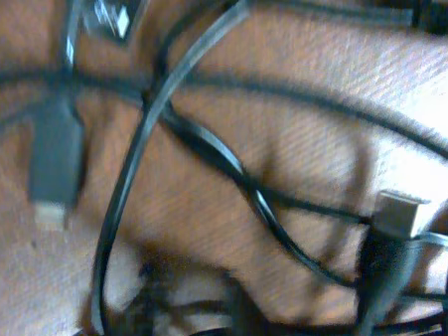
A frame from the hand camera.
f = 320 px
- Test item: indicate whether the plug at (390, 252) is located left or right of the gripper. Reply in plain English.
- Right for the plug at (390, 252).
